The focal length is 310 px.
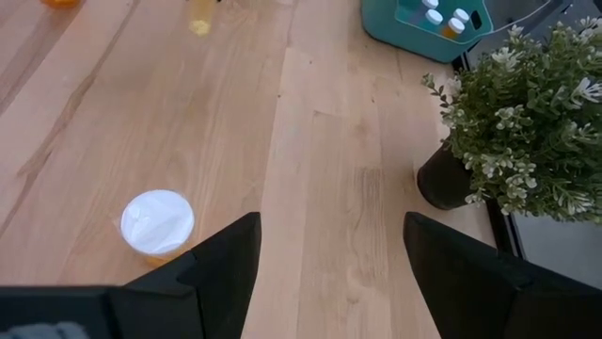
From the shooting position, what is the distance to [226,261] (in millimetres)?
71

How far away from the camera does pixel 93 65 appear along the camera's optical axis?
31.0cm

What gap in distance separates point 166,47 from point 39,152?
0.17 meters

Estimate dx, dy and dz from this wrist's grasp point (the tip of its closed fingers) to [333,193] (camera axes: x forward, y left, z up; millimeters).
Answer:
(225, -24, -5)

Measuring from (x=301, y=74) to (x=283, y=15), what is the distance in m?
0.12

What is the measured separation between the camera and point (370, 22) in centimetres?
48.0

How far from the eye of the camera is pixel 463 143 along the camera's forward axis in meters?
0.26

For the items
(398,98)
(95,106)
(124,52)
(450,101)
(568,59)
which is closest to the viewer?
(568,59)

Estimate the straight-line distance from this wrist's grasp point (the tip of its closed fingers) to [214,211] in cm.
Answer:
19.7

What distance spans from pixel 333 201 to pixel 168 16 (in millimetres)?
303

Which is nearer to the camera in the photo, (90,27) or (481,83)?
(481,83)

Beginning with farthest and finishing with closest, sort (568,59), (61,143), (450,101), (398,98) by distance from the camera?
(450,101) > (398,98) > (61,143) > (568,59)

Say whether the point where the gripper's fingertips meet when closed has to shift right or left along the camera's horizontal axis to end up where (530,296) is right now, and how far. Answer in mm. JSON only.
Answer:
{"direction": "right", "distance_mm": 30}

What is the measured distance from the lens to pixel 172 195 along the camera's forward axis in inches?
8.35

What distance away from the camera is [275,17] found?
0.44 meters

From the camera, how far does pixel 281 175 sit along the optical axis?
1.062 ft

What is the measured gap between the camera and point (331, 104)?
39.6 cm

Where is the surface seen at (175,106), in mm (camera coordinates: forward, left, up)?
(319, 133, 68)

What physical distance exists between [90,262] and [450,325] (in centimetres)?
25.6

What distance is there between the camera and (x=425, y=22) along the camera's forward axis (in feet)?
1.57

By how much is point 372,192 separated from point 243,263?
11.28 inches

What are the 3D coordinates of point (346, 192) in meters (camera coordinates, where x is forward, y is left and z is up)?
(0.340, -0.049, -0.023)

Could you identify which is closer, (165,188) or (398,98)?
(165,188)

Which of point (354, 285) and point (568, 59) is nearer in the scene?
point (568, 59)

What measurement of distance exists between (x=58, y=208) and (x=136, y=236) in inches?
4.09

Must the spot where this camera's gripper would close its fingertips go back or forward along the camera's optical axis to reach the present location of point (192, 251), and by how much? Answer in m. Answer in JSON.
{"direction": "back", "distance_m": 0.036}

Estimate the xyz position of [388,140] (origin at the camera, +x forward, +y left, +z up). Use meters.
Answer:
(0.400, -0.113, 0.040)
